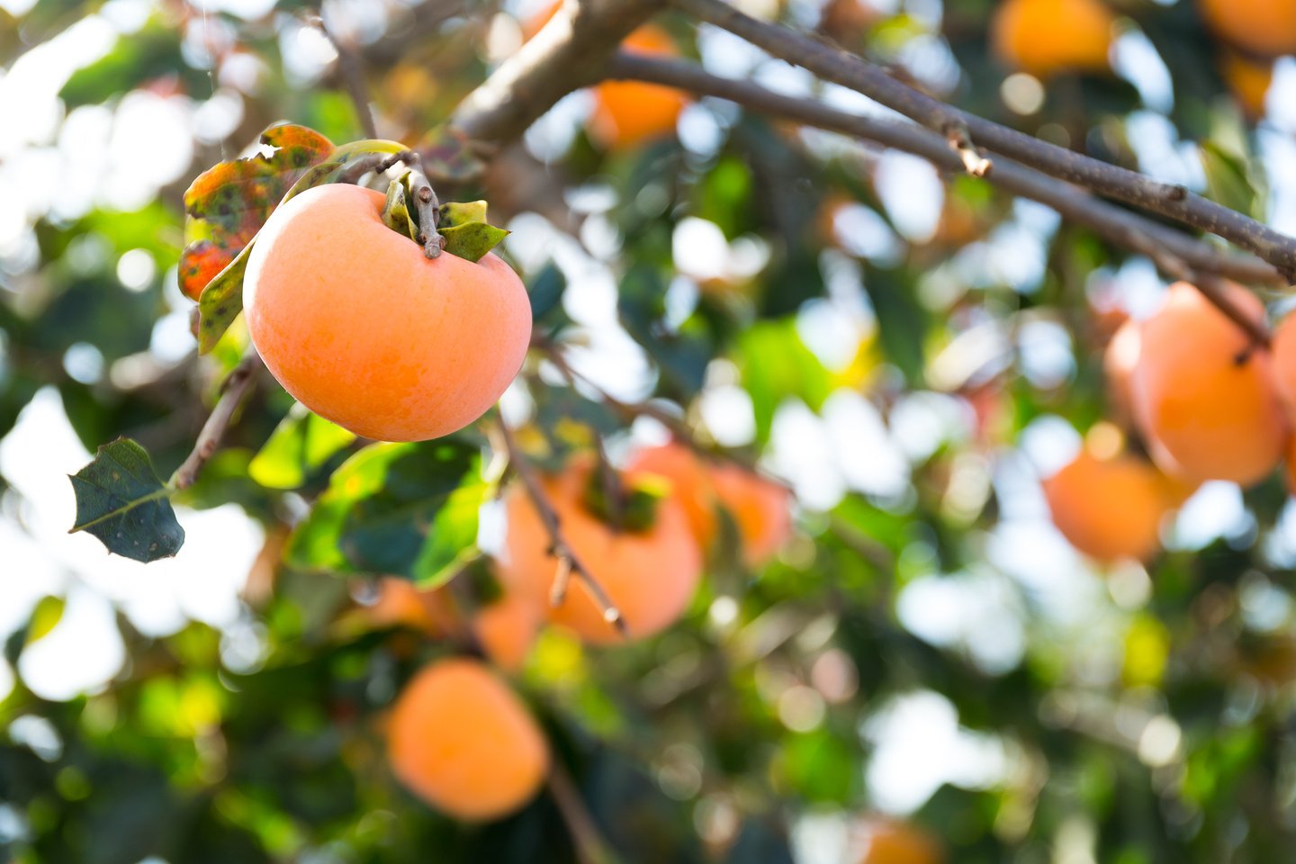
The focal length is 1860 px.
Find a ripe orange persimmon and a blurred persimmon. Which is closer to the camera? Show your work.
Ripe orange persimmon: pixel (379, 319), depth ≈ 43.5 cm
Blurred persimmon: pixel (608, 554), depth ≈ 70.7 cm
Comparison: 43.5 < 70.7
Closer to the camera: ripe orange persimmon
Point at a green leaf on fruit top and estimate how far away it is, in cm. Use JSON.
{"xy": [232, 274], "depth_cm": 46.2}
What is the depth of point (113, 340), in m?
0.863
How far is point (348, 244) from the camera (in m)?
0.433
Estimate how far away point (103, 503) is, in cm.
47.6
